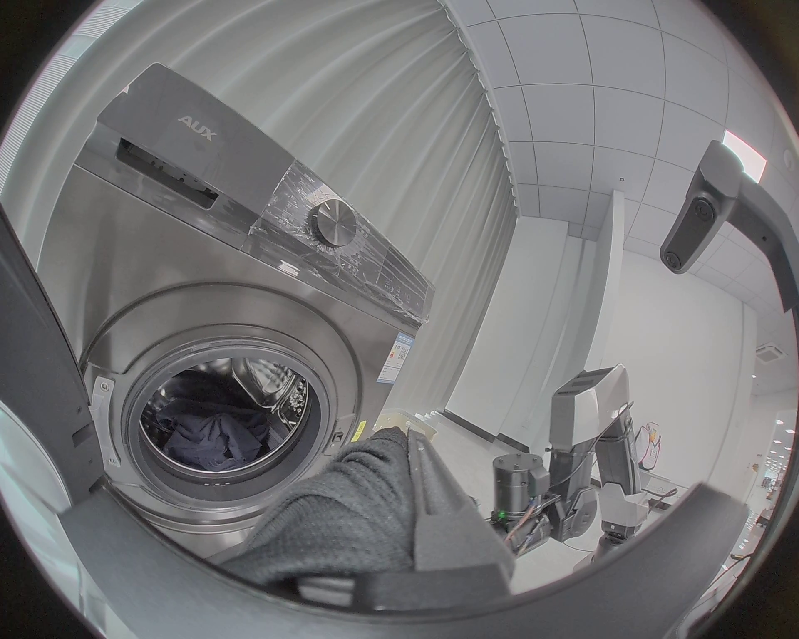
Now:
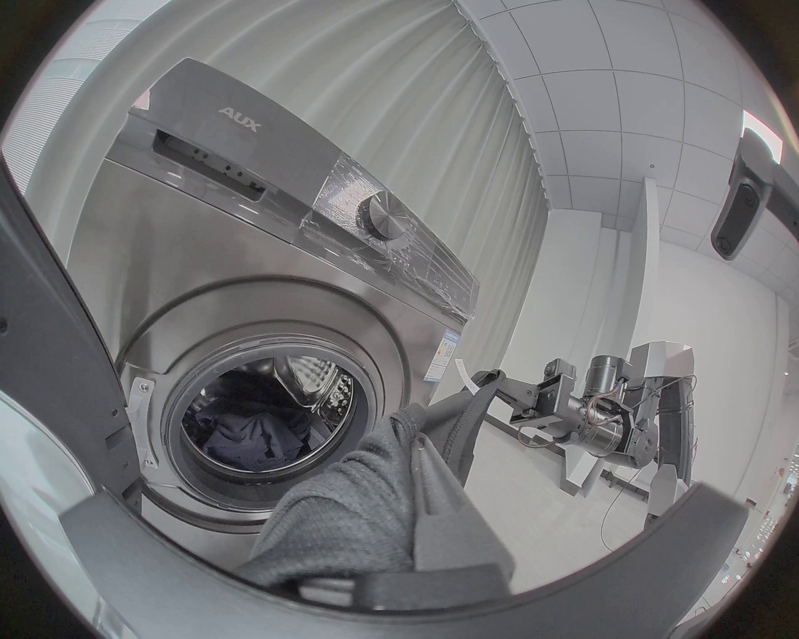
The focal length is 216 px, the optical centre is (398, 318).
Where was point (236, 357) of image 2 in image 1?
[189, 359]
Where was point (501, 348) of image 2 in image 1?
[466, 348]
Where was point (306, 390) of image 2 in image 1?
[265, 390]
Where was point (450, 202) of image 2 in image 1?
[417, 206]
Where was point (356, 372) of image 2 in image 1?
[307, 375]
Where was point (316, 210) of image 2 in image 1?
[264, 217]
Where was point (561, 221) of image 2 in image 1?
[528, 229]
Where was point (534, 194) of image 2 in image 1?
[503, 201]
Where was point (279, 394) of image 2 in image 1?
[237, 395]
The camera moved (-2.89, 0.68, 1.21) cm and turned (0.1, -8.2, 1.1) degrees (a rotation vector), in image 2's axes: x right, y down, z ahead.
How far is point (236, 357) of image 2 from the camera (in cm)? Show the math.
Same point in image 1: (189, 359)
Lens distortion: too large to triangulate
Depth by eye ≈ 18.9 cm
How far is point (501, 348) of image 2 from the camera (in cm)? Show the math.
Same point in image 1: (466, 348)
Lens distortion: small
Without the rotation = (466, 348) rotated by (-0.1, 8.2, -1.1) degrees = (502, 348)
Shift in x = 502 - 501 = 1 px, too small to triangulate
Depth by eye ≈ 221.8 cm
